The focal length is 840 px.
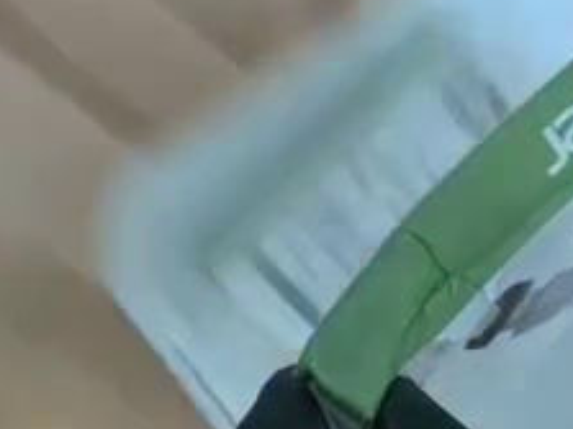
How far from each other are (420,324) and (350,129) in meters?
0.195

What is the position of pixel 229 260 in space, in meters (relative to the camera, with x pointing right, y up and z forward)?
(-0.019, -0.016, 0.281)

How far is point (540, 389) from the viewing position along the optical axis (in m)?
0.303

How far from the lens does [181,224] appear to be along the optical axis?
0.279 meters

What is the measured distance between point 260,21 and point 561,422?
181 mm

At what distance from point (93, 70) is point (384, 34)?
0.098 meters

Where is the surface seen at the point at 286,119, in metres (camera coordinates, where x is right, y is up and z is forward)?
(0.000, 0.031, 0.285)

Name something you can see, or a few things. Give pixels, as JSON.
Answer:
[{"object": "green band", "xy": [361, 340]}]

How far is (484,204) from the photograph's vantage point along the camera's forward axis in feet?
0.339

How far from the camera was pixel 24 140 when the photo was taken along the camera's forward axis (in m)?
0.270

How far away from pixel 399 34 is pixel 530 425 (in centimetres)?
14.8

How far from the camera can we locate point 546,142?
10.6 centimetres

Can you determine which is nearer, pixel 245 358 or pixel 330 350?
pixel 330 350

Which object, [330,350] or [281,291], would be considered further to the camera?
[281,291]

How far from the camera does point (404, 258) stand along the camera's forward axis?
3.98 inches

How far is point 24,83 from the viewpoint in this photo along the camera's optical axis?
0.269 metres

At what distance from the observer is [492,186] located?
0.342ft
